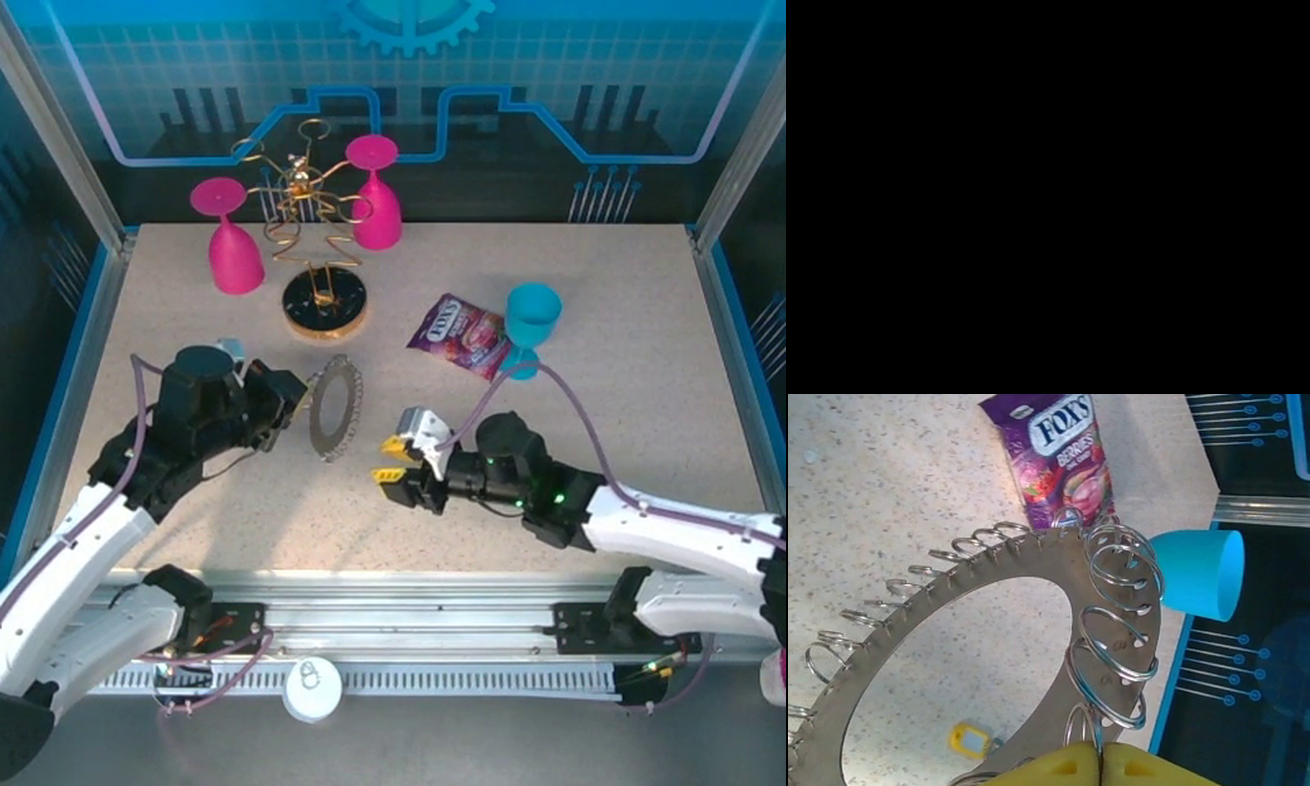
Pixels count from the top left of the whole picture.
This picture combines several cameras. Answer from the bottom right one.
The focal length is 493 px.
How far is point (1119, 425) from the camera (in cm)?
57.2
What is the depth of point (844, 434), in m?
0.29
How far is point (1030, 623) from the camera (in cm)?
47.0
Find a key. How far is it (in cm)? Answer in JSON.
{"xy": [971, 737], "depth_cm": 41.7}
